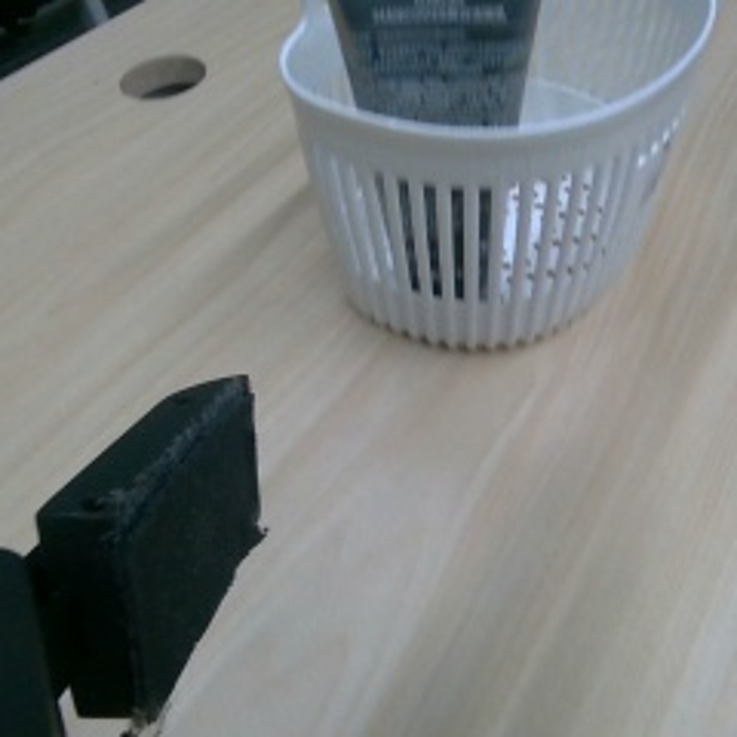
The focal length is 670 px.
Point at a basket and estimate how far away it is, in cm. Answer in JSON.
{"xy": [495, 231], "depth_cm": 20.3}
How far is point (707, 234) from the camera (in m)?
0.299
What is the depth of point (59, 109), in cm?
37.1
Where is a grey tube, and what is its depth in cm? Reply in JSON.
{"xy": [434, 53], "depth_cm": 18.1}
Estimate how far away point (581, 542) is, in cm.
21.3
